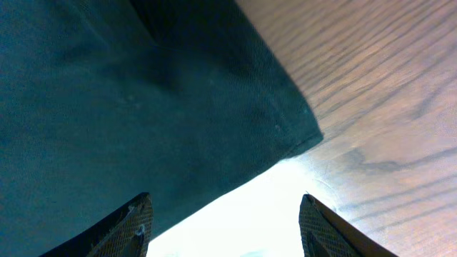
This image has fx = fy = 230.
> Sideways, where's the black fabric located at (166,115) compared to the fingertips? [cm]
Maybe 3.9 cm to the left.
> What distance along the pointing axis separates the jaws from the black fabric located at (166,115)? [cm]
6.7 cm along the approach axis.
